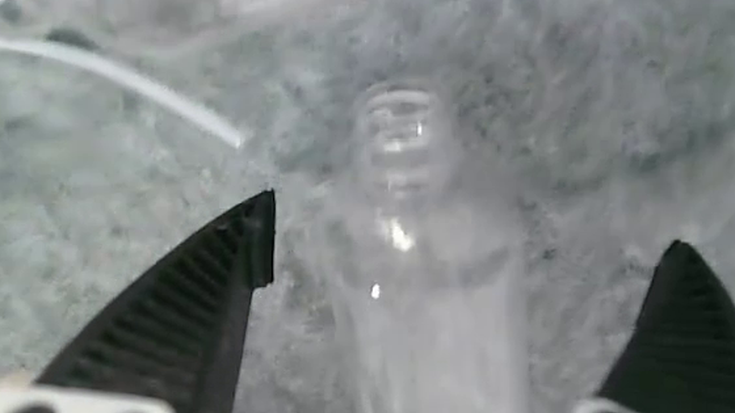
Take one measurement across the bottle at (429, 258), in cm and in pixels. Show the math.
Real size: about 4.9 cm
Edges: (328, 263), (519, 255)
Size in pixels = sqrt((519 - 328)^2 + (263 - 255)^2) = 191 px
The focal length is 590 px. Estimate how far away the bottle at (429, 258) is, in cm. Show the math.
Distance = focal length * real size / size in pixels = 590 * 4.9 / 191 = 15.1 cm
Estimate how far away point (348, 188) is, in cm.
14.4
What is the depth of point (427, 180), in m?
0.143
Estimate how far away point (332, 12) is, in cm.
12.5
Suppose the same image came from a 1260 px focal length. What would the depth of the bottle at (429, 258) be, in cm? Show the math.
Distance = focal length * real size / size in pixels = 1260 * 4.9 / 191 = 32.3 cm
